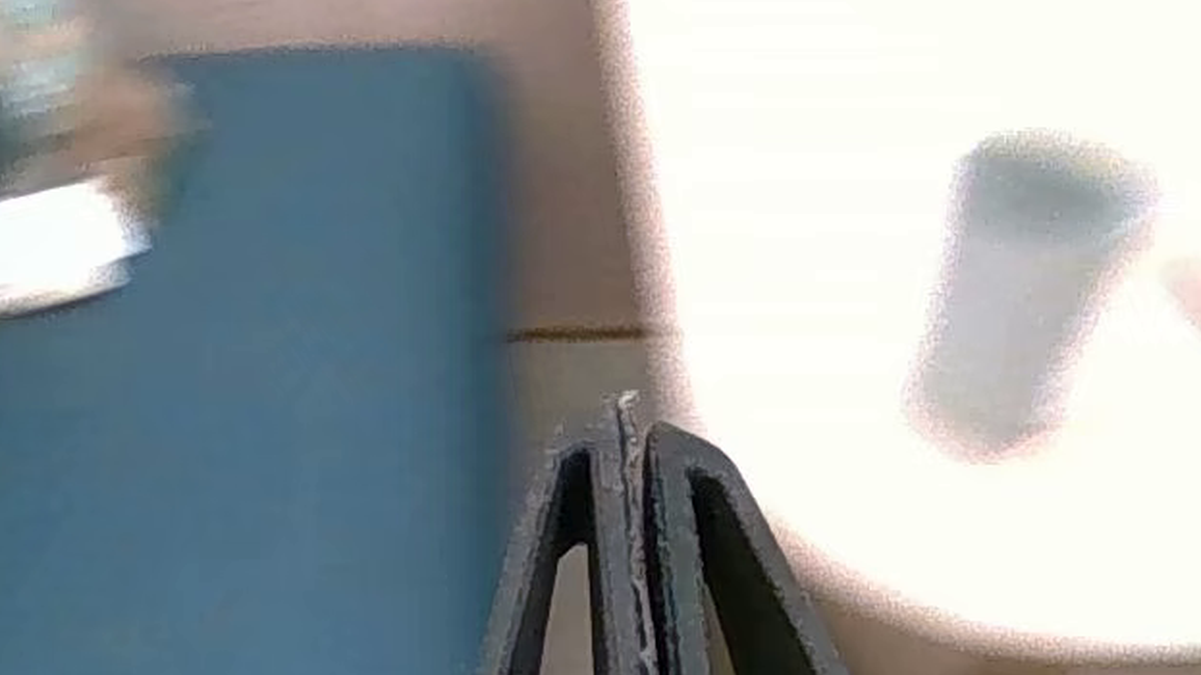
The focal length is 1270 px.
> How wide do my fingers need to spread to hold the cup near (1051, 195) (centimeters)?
6.0 cm
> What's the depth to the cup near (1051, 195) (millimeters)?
508 mm
